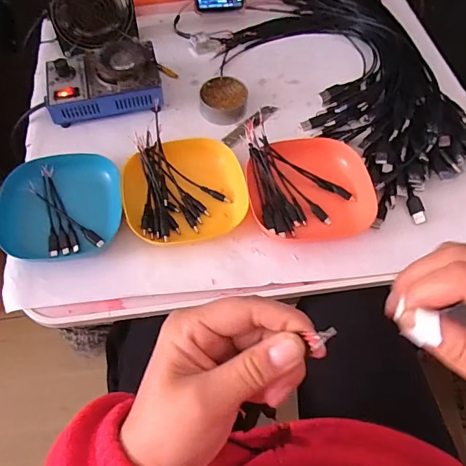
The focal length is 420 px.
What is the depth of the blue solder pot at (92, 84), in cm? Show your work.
Opposite edges: (44, 98), (160, 75)
Physical size ~ 16.0 cm
Apparent size = sqrt((160 - 44)**2 + (98 - 75)**2) = 118 px
Depth = focal length * physical size / apparent size = 420 * 16.0 / 118 = 56.9 cm
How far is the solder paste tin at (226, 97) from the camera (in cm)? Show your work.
Opposite edges: (199, 101), (247, 101)
Physical size ~ 6.6 cm
Apparent size = 247 - 199 = 48 px
Depth = focal length * physical size / apparent size = 420 * 6.6 / 48 = 57.8 cm
